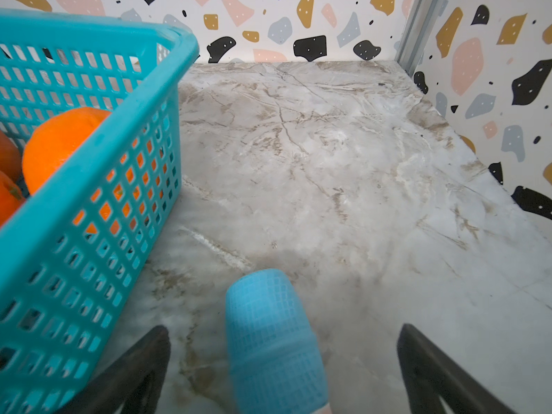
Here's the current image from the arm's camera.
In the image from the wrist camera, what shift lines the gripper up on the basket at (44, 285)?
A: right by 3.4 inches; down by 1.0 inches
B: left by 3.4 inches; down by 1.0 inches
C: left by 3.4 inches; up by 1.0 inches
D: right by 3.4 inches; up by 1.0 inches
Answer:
C: left by 3.4 inches; up by 1.0 inches
